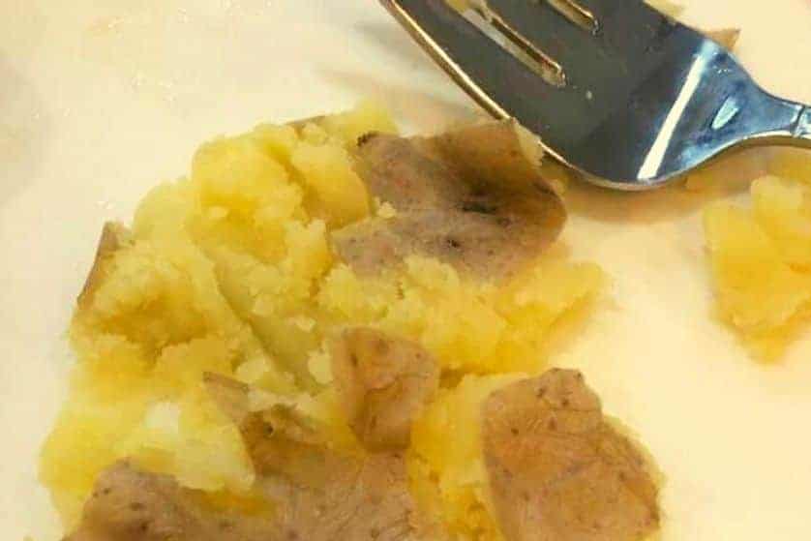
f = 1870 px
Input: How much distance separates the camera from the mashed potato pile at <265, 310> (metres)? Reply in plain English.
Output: Looking through the camera, the mashed potato pile at <265, 310> is about 0.243 m away.
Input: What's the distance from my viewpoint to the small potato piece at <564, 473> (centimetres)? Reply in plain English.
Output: Looking through the camera, the small potato piece at <564, 473> is about 23.2 cm away.
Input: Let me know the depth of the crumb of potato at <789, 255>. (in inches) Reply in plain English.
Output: From the viewpoint of this photo, the crumb of potato at <789, 255> is 10.0 in away.
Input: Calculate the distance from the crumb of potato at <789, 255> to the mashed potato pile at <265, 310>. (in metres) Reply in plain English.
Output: The direct distance between the crumb of potato at <789, 255> and the mashed potato pile at <265, 310> works out to 0.072 m.
